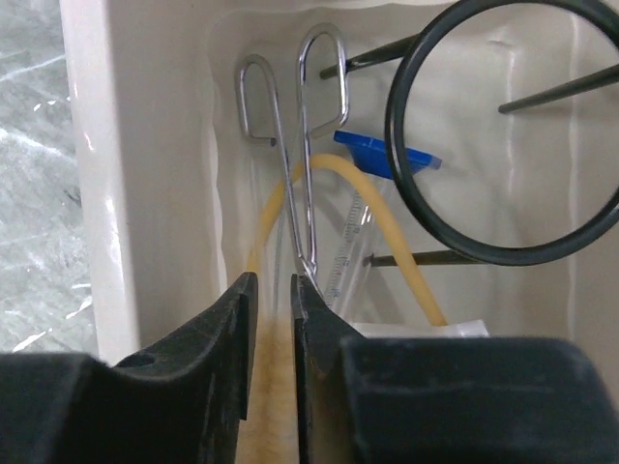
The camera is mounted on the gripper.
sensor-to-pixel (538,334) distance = 25 cm
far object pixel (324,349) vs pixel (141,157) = Pixel (141,157)
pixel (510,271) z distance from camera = 26 cm
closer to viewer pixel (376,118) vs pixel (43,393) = Pixel (43,393)
